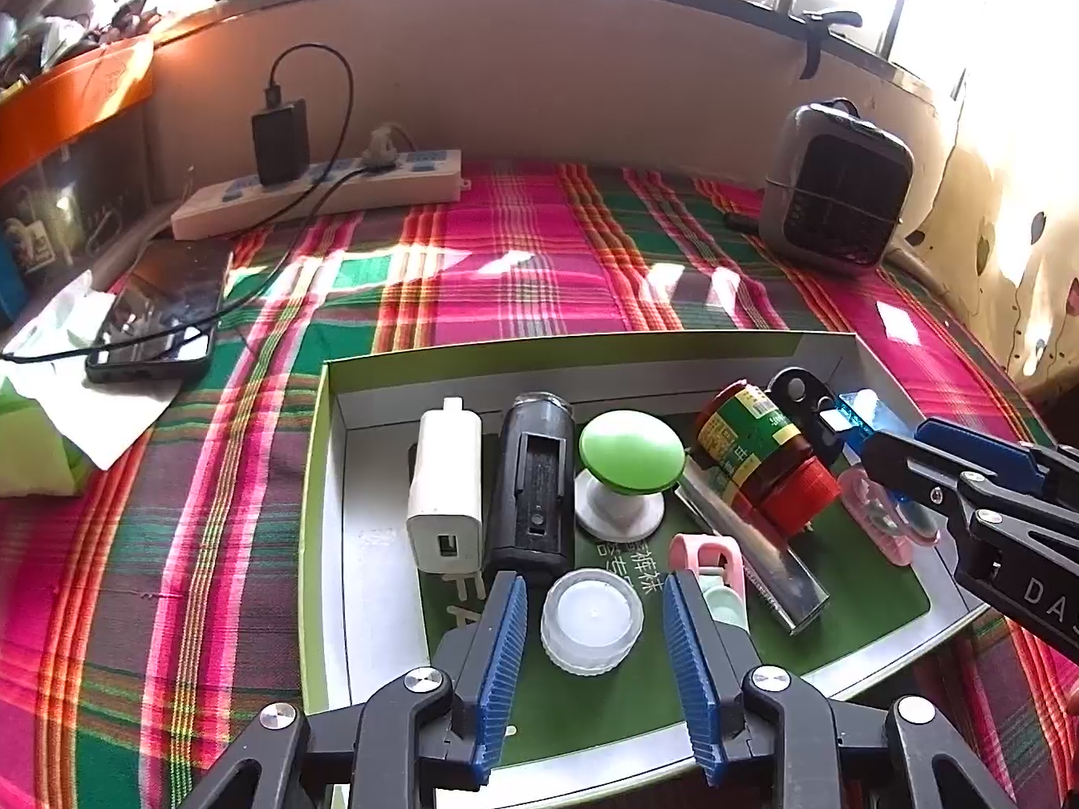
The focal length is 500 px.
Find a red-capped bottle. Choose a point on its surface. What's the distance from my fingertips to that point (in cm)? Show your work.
Where the fingertips would meet: pixel (589, 586), depth ≈ 13.1 cm
Red-capped bottle: pixel (750, 438), depth ≈ 17.0 cm
Ahead = object depth − fingertip depth = 17.0 − 13.1 = 3.9 cm
Right of the fingertips ≈ 5.7 cm
Down from the fingertips ≈ -4.1 cm
Straight-line distance = √(ahead² + right² + down²) = √(3.9² + 5.7² + (-4.1)²) = 8.0 cm
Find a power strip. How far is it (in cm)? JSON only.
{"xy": [229, 207], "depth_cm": 27.4}
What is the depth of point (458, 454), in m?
0.139
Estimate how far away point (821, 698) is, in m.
0.070
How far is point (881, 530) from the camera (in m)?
0.177
